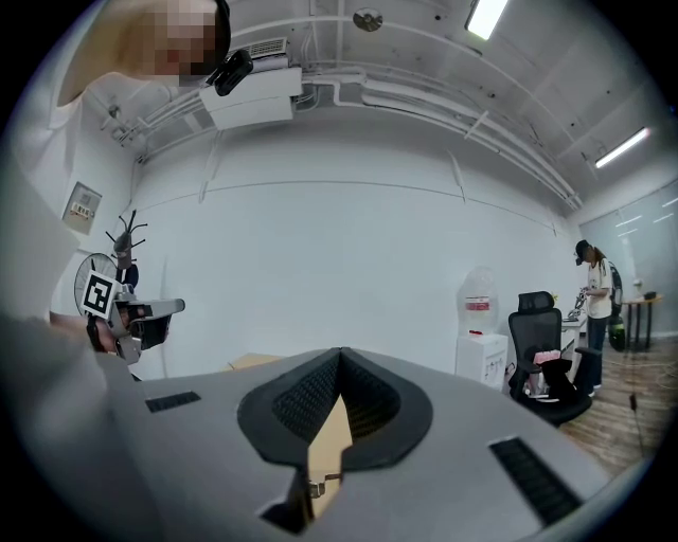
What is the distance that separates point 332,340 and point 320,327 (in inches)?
4.76

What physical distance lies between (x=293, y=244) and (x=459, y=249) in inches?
55.85

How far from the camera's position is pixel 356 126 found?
1.504 metres

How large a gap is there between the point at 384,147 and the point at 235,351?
2335mm

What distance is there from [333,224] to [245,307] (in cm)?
92.0

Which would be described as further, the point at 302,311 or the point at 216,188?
the point at 216,188

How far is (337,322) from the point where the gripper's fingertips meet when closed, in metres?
1.031

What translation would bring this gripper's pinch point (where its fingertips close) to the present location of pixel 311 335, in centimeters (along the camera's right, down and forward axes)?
(-18.3, 42.0, 95.2)

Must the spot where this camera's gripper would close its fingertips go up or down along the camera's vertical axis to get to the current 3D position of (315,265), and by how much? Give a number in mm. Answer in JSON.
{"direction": "up", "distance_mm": 69}

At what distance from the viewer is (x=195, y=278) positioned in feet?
3.599

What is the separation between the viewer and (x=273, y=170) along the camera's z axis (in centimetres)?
132.2

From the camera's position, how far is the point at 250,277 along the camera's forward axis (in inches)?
44.06

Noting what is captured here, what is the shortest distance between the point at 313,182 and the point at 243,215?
26.38 inches

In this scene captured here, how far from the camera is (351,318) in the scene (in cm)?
109.2

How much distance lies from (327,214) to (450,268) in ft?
3.681

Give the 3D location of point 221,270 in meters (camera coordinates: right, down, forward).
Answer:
(-0.942, 0.025, 1.120)

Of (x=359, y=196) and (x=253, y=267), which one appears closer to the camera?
(x=253, y=267)

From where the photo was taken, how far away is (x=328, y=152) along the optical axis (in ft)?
4.554

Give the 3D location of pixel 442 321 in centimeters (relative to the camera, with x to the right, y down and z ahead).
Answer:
(81.8, 42.9, 110.8)

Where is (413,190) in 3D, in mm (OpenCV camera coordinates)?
(696, -724, 1333)

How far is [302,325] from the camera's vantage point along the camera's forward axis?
3.509ft

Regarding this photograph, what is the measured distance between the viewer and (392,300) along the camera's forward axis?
1.127m

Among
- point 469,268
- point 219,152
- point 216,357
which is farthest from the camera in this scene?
point 219,152

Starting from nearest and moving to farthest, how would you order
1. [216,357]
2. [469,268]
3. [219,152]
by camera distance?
[216,357]
[469,268]
[219,152]

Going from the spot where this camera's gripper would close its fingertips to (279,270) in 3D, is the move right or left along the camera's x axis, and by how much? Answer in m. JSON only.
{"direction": "left", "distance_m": 0.436}

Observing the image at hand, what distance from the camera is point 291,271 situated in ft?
3.740

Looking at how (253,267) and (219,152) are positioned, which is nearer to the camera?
(253,267)
